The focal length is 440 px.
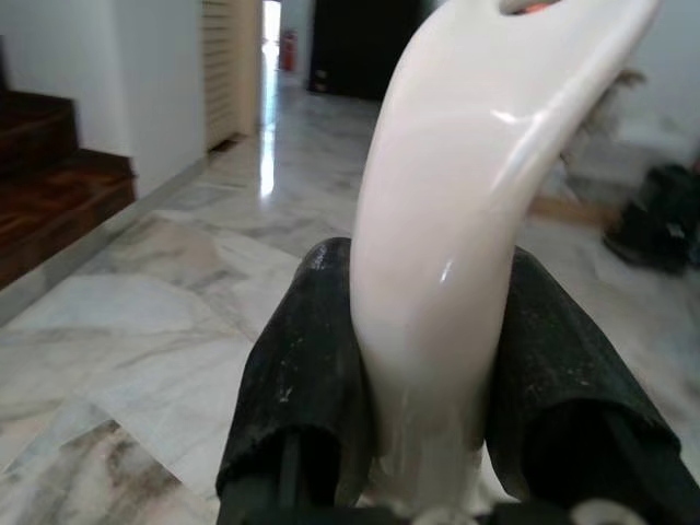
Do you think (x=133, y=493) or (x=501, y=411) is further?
(x=133, y=493)

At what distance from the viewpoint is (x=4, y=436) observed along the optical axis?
2.903 ft

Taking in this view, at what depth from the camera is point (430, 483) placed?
0.221 ft

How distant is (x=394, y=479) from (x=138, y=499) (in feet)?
3.10

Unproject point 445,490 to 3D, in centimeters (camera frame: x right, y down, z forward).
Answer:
(1.5, 3.6, 6.8)

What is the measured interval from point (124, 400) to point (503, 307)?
1105 mm

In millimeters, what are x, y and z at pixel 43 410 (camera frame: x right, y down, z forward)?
(-656, 325, 939)

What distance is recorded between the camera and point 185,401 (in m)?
0.99

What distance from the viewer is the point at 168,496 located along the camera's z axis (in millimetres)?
825

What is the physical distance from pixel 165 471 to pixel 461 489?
0.96 meters

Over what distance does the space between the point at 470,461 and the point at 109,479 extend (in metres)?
0.99

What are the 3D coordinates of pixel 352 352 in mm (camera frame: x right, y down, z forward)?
(0, 12, 56)

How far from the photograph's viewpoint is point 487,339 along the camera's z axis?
0.189 feet

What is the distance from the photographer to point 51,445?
0.88 m

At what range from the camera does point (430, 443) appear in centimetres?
6.4

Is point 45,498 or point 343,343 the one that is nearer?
point 343,343

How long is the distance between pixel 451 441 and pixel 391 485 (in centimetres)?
1.3

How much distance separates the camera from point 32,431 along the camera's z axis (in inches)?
35.38

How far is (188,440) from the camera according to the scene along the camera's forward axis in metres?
0.92
